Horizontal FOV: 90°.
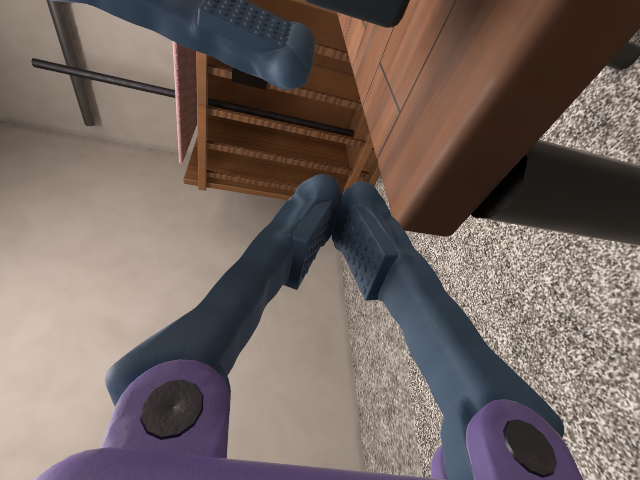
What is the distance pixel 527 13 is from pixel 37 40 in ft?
10.96

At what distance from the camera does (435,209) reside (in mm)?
215

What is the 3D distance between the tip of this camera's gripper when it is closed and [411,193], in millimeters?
96

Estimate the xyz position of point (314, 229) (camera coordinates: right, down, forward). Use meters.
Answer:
(-0.002, -0.003, 0.101)

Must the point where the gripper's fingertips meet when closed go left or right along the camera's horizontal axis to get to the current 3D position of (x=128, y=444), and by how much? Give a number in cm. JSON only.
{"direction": "left", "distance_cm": 3.5}

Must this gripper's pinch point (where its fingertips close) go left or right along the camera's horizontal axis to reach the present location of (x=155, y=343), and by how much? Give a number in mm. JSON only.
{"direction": "left", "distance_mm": 39}

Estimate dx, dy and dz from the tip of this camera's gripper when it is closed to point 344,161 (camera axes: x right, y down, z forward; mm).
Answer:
(206, -669, 2654)

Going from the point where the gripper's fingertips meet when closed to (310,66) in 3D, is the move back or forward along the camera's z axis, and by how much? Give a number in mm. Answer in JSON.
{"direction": "back", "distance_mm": 19}

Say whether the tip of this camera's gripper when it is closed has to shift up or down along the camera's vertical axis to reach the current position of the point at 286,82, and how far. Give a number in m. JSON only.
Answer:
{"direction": "up", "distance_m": 0.043}

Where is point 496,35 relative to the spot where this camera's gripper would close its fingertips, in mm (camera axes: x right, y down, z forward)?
(78, -84, 19)

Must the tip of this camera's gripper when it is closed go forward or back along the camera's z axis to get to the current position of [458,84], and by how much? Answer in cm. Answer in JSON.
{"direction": "forward", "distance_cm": 4.3}

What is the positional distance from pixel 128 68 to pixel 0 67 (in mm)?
946

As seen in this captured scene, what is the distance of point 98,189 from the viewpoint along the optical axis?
260.6cm

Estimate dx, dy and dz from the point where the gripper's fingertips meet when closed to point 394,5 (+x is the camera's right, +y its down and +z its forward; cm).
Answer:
(3.2, -10.8, 3.1)

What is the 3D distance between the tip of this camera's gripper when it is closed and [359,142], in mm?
1979

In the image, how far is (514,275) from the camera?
3.458ft

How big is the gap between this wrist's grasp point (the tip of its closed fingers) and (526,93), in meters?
0.11

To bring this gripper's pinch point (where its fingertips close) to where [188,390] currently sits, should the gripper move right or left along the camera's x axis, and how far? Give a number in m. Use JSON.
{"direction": "left", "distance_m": 0.029}

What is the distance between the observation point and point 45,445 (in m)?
1.58

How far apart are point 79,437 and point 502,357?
201.1 centimetres
